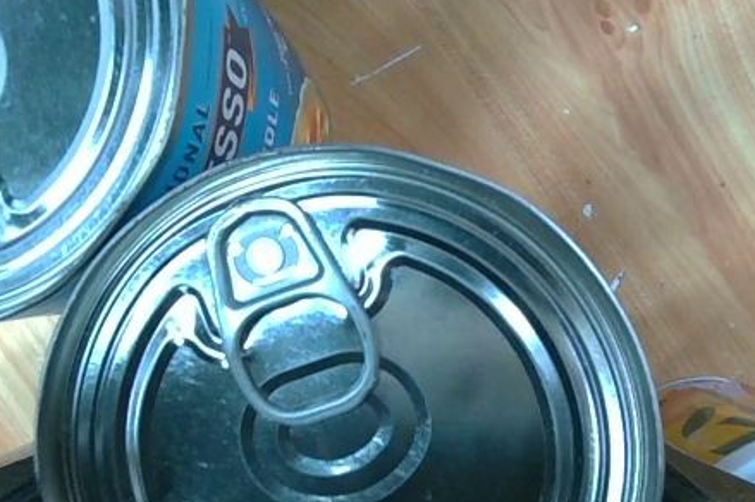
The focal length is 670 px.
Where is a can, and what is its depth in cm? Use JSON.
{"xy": [353, 447], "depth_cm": 8.9}
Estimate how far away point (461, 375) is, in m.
0.088
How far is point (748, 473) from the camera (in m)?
0.125
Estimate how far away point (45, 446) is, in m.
0.088
